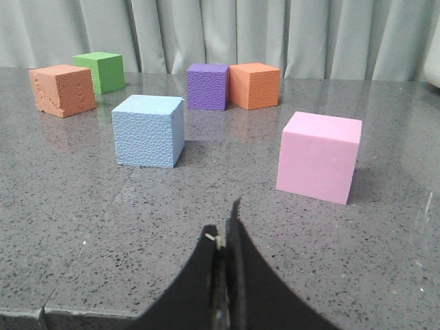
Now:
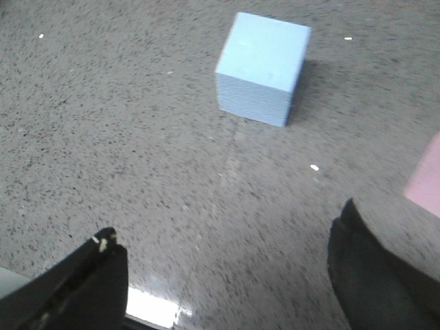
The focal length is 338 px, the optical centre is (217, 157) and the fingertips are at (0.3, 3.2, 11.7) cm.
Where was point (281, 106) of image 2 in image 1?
[168, 138]
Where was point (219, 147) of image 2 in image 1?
[115, 182]
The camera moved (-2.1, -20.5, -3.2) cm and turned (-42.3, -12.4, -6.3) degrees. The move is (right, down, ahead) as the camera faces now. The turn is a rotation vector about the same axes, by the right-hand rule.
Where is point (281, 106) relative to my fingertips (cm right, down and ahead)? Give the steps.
Same point in image 1: (168, 138)
Lens distortion: small
Corrected for the turn = (168, 138) rotated by (42.3, 12.4, 6.3) degrees = (262, -190)
Parallax in y = -190 − 106 = -296 px
Pixels from centre = -190 − 157 = -347 px
Depth = (focal length × move down − pixels from centre × move ahead) / parallax = (338 × (-20.5) − (-347) × (-3.2)) / (-296) = (-6929 − 1110.4) / (-296) = -8039.4 / (-296) = 27.2 cm
Right of the camera = (x − centre x) × depth / focal length = (281 − 217) × 27.2 / 338 = 5.2 cm
Down from the camera = (y − centre y) × depth / focal length = (106 − 157) × 27.2 / 338 = -4.1 cm
Offset = (right, down, depth) − fingertips = (5.2, -4.1, 27.2) − (0.3, 3.2, 11.7) = (4.9, -7.3, 15.5) cm
If I closed now, would that point be between the fingertips? no
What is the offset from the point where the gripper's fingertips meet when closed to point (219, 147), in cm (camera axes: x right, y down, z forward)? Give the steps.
Same point in image 1: (115, 182)
Lens distortion: small
Corrected for the turn = (115, 182) rotated by (42.3, 12.4, 6.3) degrees = (192, -114)
Parallax in y = -114 − 147 = -261 px
Pixels from centre = -114 − 157 = -271 px
Depth = (focal length × move down − pixels from centre × move ahead) / parallax = (338 × (-20.5) − (-271) × (-3.2)) / (-261) = (-6929 − 867.2) / (-261) = -7796.2 / (-261) = 29.9 cm
Right of the camera = (x − centre x) × depth / focal length = (219 − 217) × 29.9 / 338 = 0.2 cm
Down from the camera = (y − centre y) × depth / focal length = (147 − 157) × 29.9 / 338 = -0.9 cm
Offset = (right, down, depth) − fingertips = (0.2, -0.9, 29.9) − (0.3, 3.2, 11.7) = (-0.1, -4.1, 18.2) cm
If I closed now, would that point be between the fingertips? no
